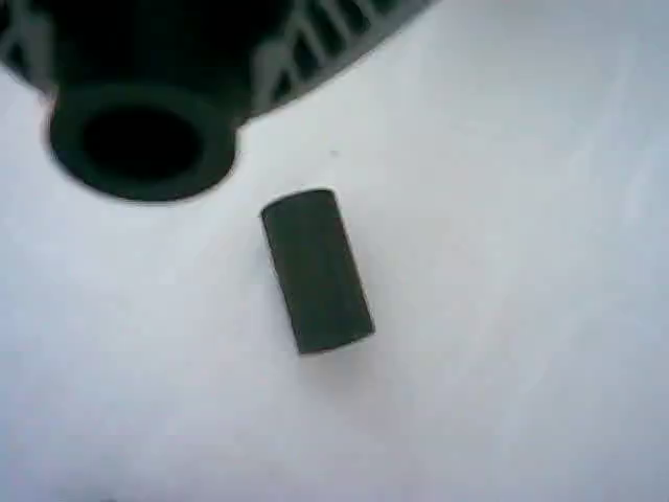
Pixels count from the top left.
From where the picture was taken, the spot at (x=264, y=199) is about 0.25 m away.
